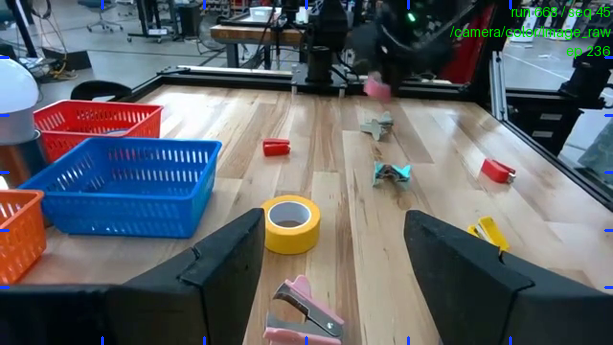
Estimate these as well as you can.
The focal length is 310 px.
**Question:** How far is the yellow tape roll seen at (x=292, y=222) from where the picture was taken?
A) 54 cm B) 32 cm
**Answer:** B

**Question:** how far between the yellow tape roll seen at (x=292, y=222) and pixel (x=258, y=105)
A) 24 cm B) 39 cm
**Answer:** B

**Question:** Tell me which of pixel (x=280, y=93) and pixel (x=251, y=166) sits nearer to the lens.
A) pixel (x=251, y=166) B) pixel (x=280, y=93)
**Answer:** A

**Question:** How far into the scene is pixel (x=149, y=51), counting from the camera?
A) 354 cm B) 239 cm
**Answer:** A

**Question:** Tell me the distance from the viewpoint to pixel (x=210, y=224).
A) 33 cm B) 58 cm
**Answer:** A

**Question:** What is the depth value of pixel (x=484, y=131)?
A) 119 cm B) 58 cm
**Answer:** B

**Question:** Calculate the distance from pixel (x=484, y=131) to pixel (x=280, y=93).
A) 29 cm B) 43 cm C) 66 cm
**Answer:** B

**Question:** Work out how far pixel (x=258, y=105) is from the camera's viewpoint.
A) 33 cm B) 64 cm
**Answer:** B

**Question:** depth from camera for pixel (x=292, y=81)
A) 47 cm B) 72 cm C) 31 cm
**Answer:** B

